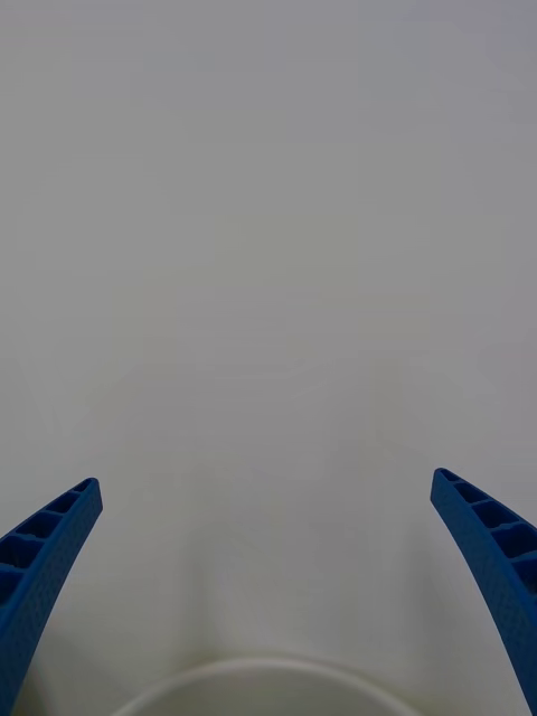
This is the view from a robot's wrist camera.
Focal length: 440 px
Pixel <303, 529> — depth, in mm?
222 millimetres
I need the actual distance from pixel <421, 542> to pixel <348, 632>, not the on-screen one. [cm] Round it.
6 centimetres
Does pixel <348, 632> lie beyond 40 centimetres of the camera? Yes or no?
no
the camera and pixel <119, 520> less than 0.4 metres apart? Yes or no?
yes
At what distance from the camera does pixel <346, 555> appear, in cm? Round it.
22 centimetres
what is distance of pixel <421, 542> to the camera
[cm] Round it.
21 centimetres
